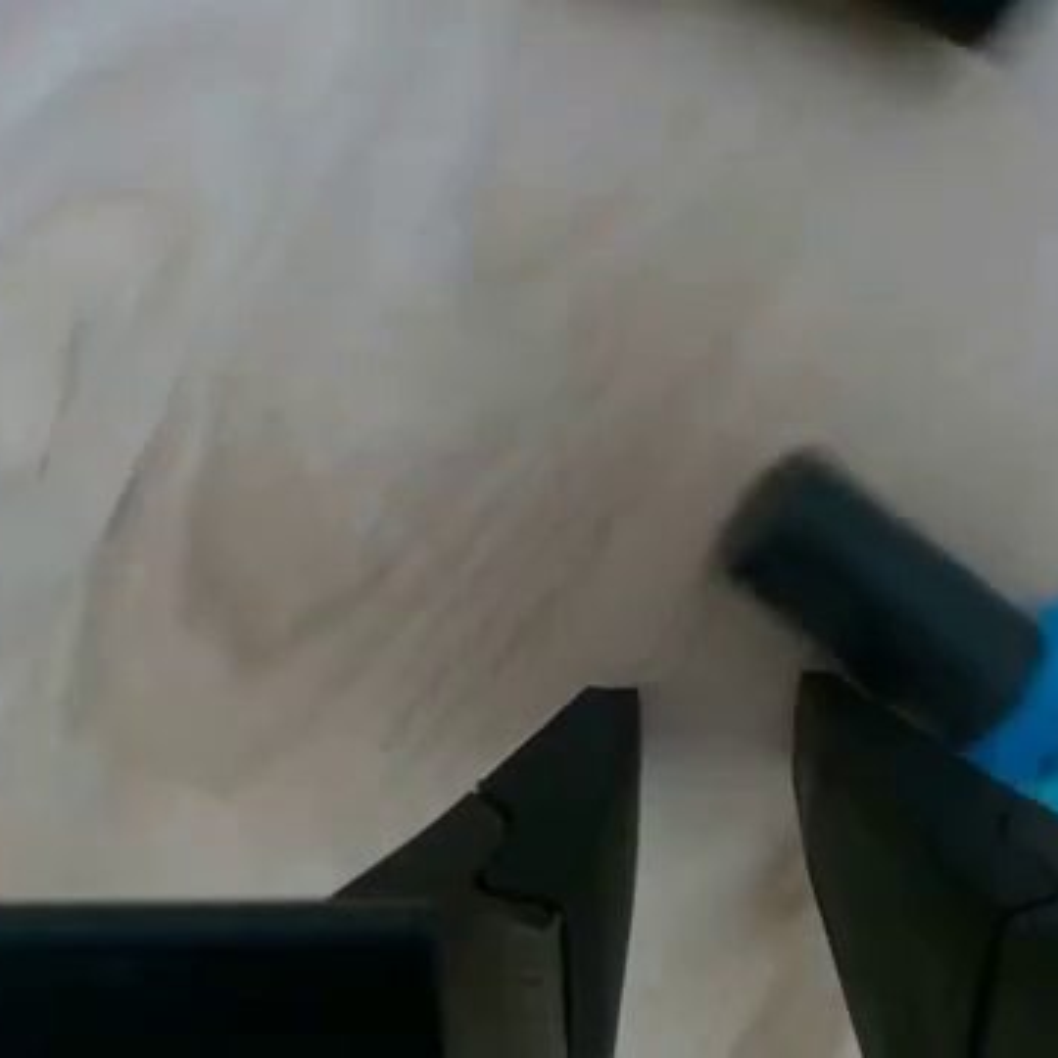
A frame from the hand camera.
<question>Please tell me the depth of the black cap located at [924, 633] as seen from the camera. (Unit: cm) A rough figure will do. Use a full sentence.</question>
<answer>The black cap located at [924, 633] appears at a camera distance of 9 cm.</answer>
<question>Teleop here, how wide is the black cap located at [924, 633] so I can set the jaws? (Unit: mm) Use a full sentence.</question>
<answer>The breadth of the black cap located at [924, 633] is about 15 mm.</answer>
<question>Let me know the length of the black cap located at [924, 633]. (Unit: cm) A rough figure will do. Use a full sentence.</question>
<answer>The true length of the black cap located at [924, 633], not its pixel size, is 3 cm.</answer>
